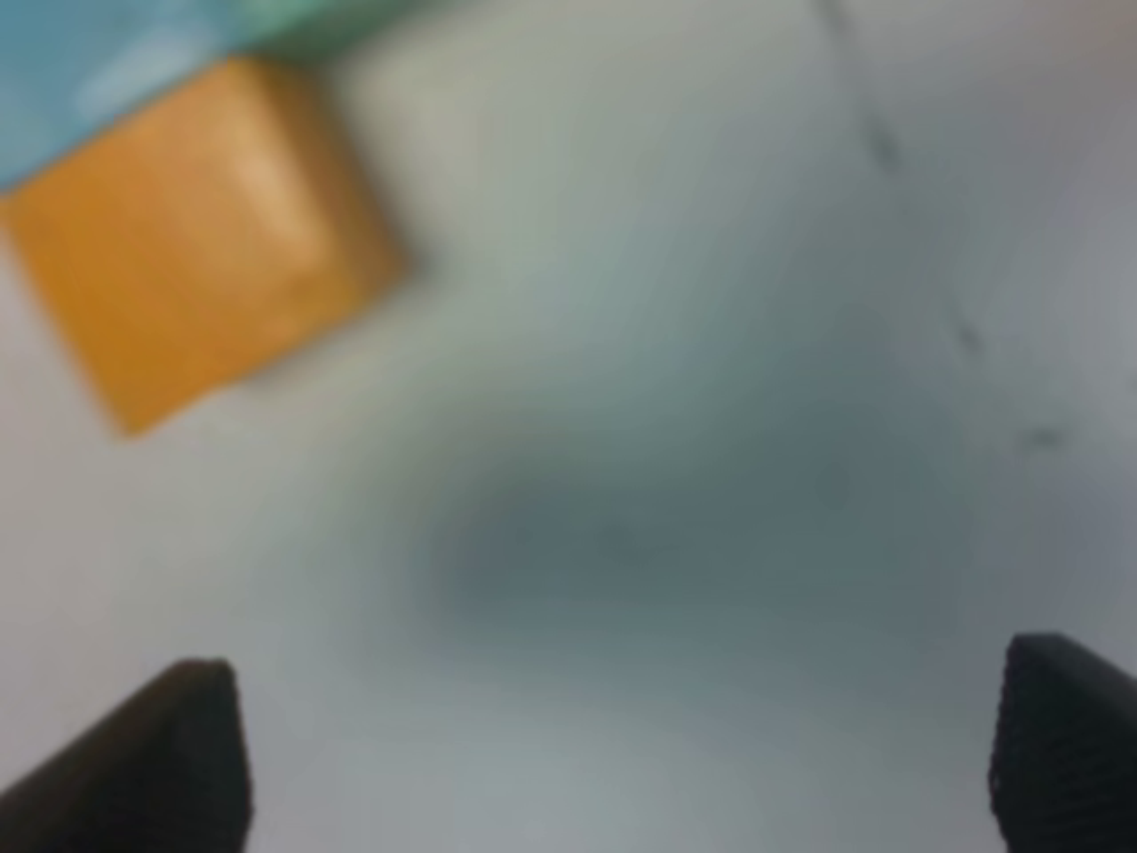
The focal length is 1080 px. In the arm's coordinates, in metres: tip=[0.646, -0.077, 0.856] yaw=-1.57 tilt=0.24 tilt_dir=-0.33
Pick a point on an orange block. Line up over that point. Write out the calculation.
Orange block: at (215, 231)
Going straight down, the gripper lands at: (534, 507)
Offset right in the picture ≈ -0.052 m
Offset up in the picture ≈ 0.050 m
Picture right, in the arm's axes = (cos(yaw), sin(yaw)) = (cos(-1.57), sin(-1.57)) = (0.001, -1.000)
Picture up, in the arm's axes = (-sin(yaw), cos(yaw)) = (1.000, 0.001)
Move = offset right · picture right + offset up · picture up = -0.052 · (0.001, -1.000) + 0.050 · (1.000, 0.001) = (0.050, 0.052) m
Goal = tip + move = (0.646, -0.077) + (0.050, 0.052) = (0.696, -0.025) m
Distance to move = √(0.050² + 0.052²) = 0.072 m
Already lined up (within 0.02 m)? 0.072 ≥ 0.02, so no
